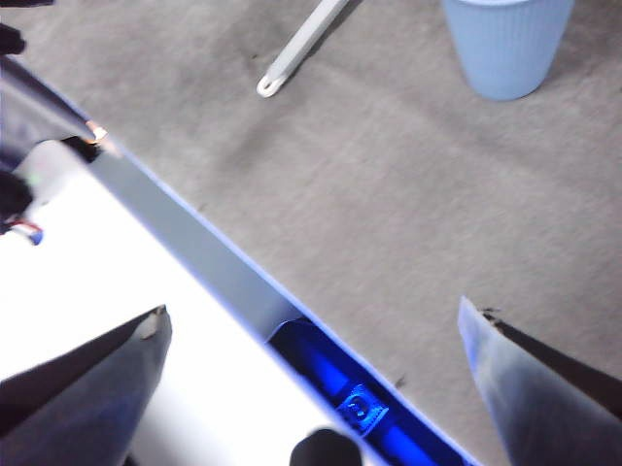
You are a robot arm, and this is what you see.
the cup seen at column 505, row 44 distance along gripper axis - 6.3in.
Up/down (gripper camera) from the gripper's centerline to the cup seen at column 505, row 44 - Up.
the cup seen at column 505, row 44 lateral offset from the gripper axis - Right by 4.3in.
